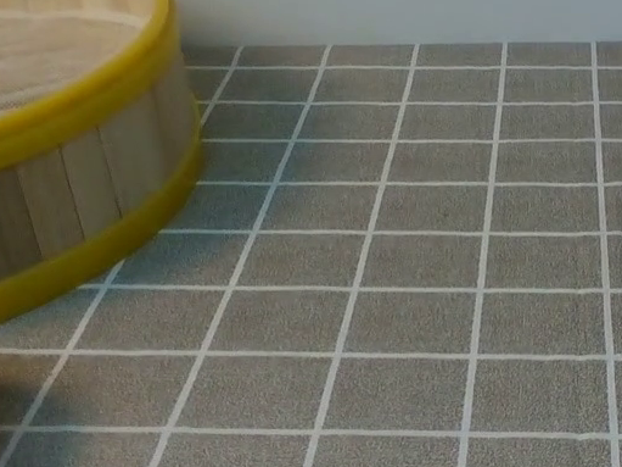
Operator: Find the depth of point 268,89. [mm]
Robot: 547mm
Operator: Estimate how far from the lens point 427,273 is. [mm]
Robot: 411mm
Operator: Which is the more distant of point 242,201 and point 328,395?
Robot: point 242,201
